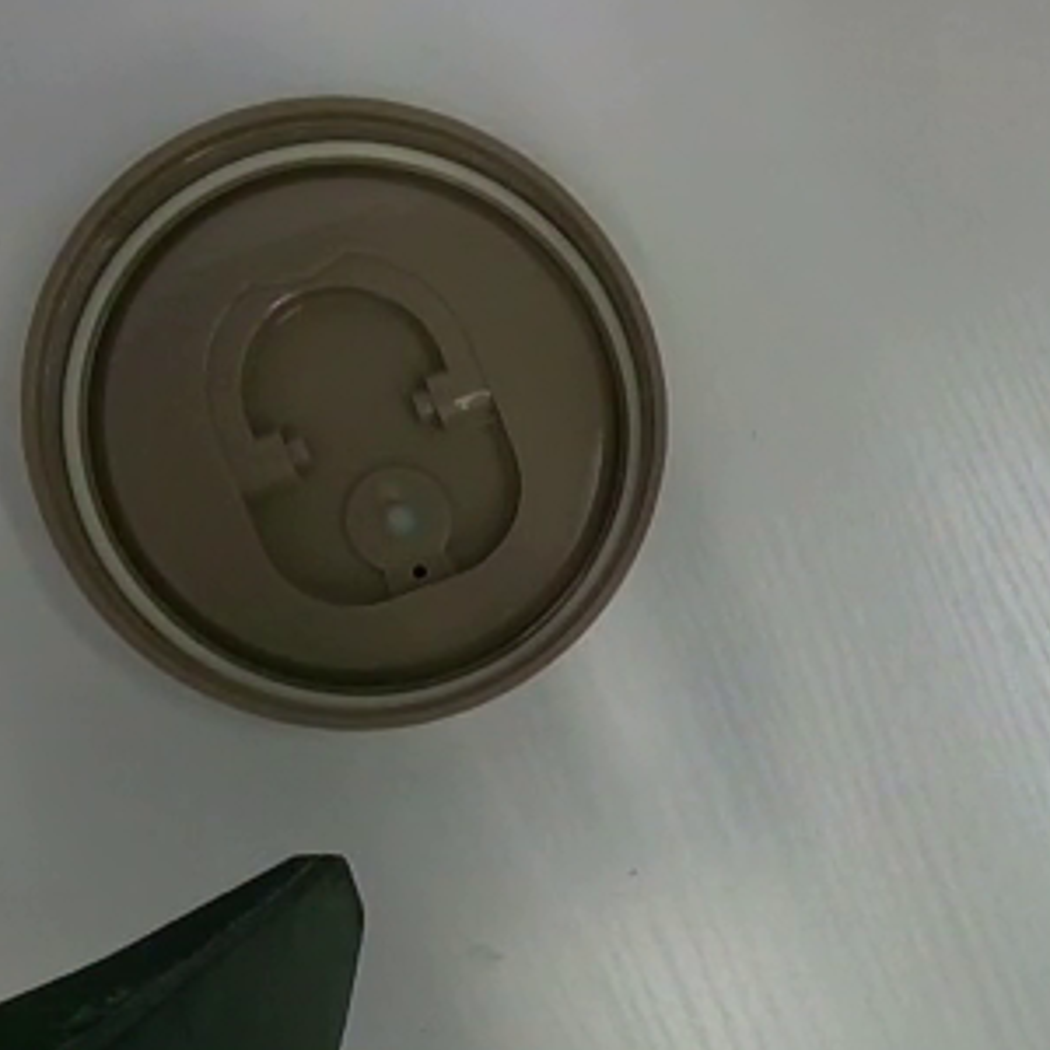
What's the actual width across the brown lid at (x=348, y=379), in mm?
Around 116 mm across.
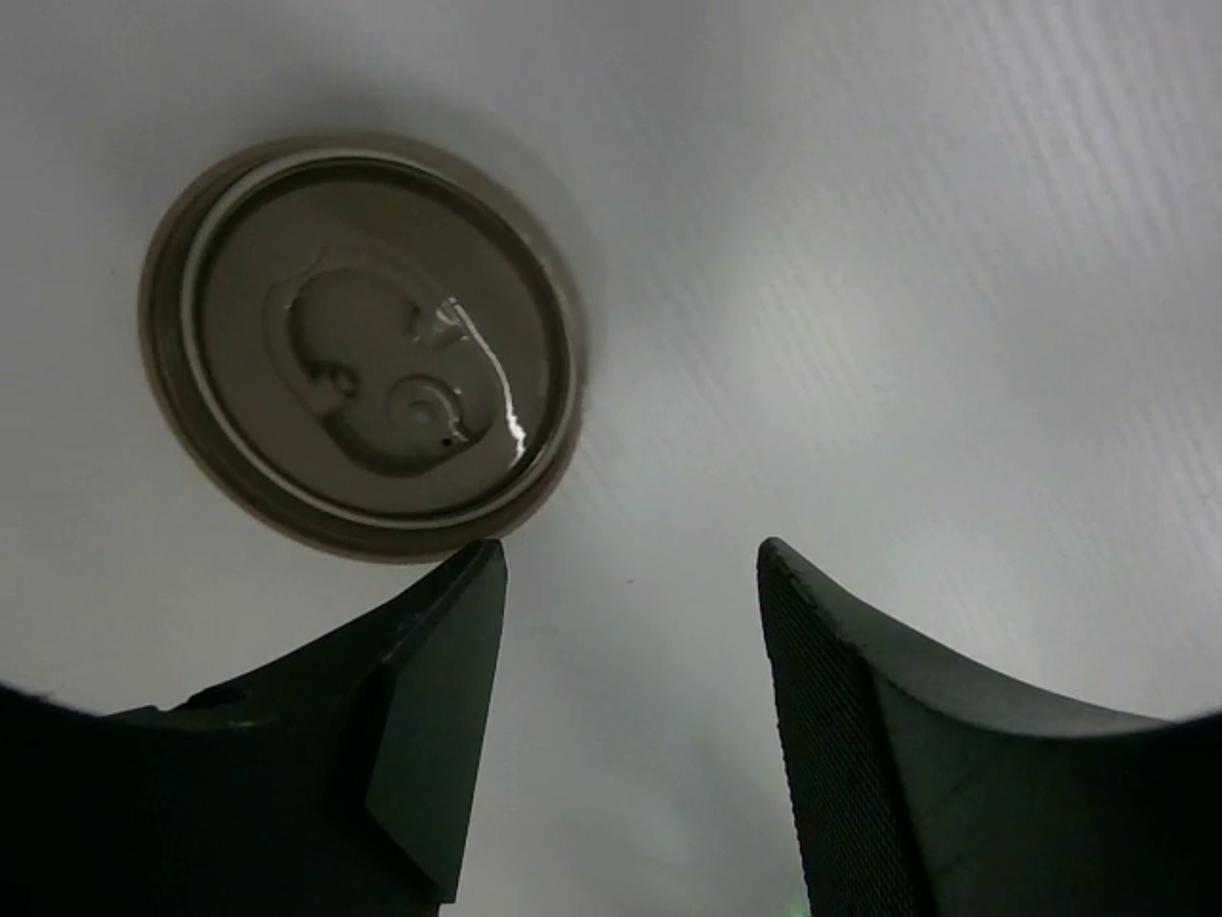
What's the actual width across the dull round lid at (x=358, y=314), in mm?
Around 113 mm across.
